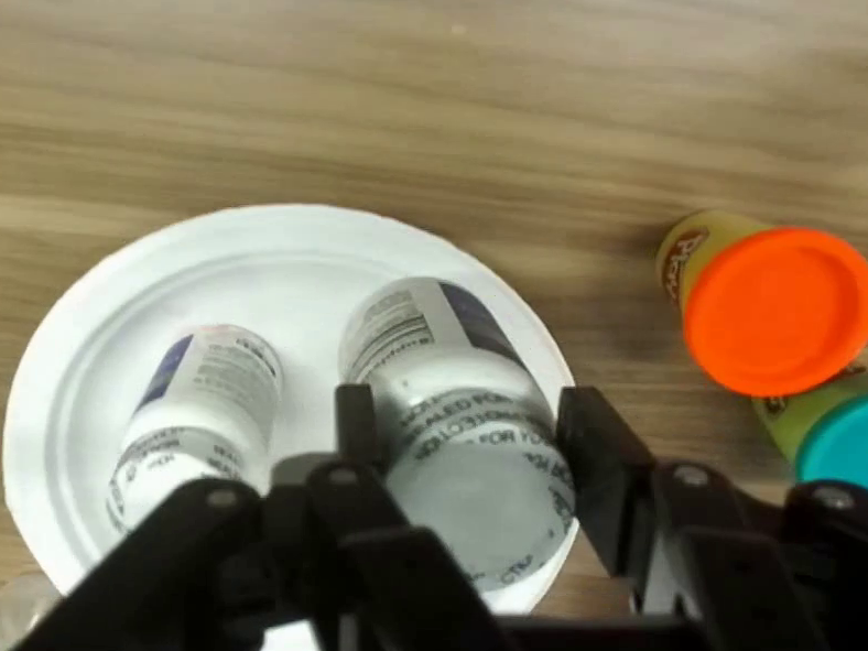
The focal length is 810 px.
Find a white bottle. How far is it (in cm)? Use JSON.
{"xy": [204, 416], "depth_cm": 24.2}
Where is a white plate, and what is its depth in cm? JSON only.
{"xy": [262, 268], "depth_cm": 28.5}
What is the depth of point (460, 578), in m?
0.09
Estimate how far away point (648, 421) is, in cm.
30.9
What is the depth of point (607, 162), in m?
0.27
